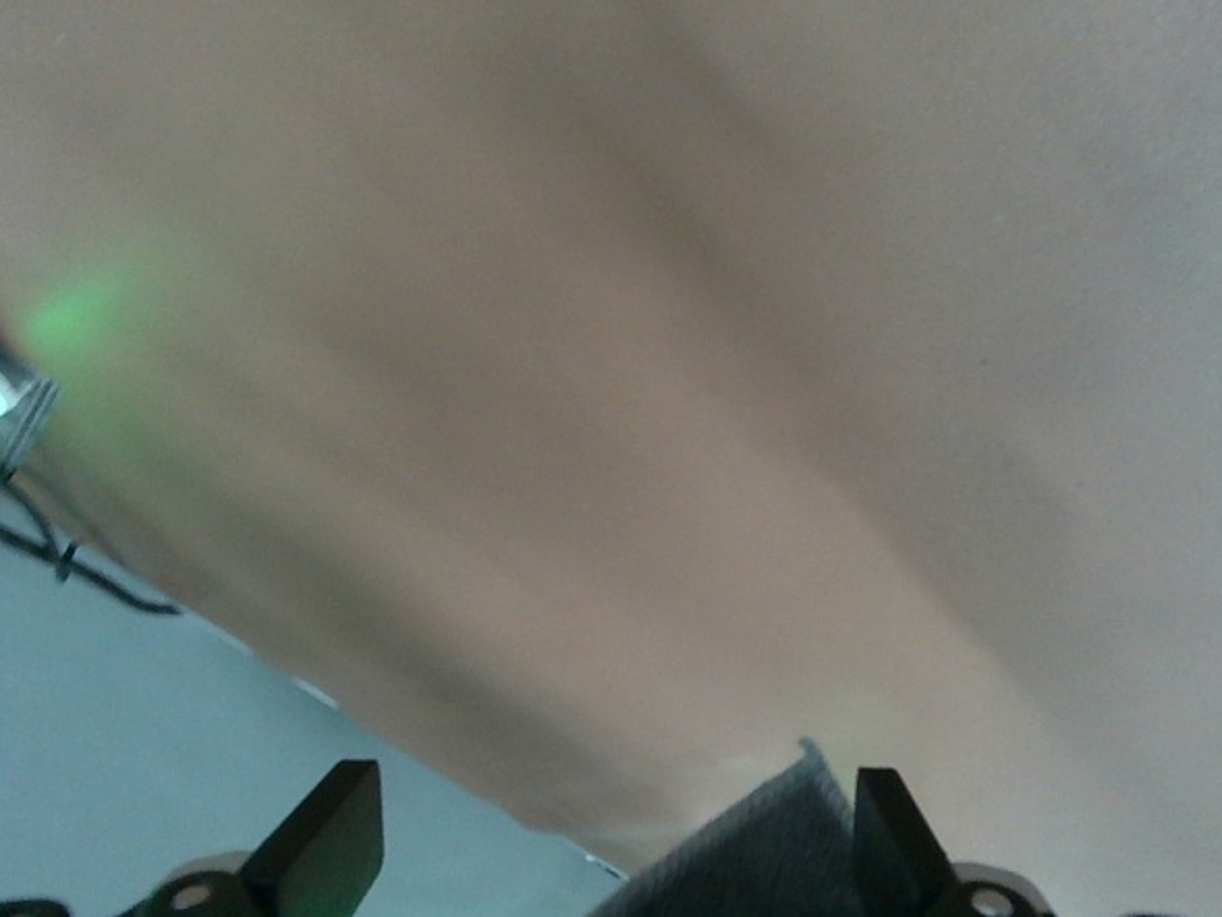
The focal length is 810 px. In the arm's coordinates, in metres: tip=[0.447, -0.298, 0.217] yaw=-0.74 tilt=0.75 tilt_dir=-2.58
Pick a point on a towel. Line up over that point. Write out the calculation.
Towel: at (737, 895)
Spot straight below the gripper: (772, 266)
Gap right in the image ≈ 0.025 m (measured parallel to the ground, though from here the point appears left of the landing spot)
Gap up in the image ≈ -0.109 m
Image right, in the arm's axes = (cos(yaw), sin(yaw)) = (cos(-0.74), sin(-0.74)) = (0.738, -0.674)
Image up, in the arm's axes = (-sin(yaw), cos(yaw)) = (0.674, 0.738)
Move = gap right × image right + gap up × image up = 0.025 × (0.738, -0.674) + (-0.109) × (0.674, 0.738) = (-0.055, -0.097) m
Target = tip + move = (0.447, -0.298) + (-0.055, -0.097) = (0.392, -0.395) m
Distance to move = √((-0.055)² + (-0.097)²) = 0.112 m
Lined up to begin with (within 0.02 m)? 0.112 ≥ 0.02, so no
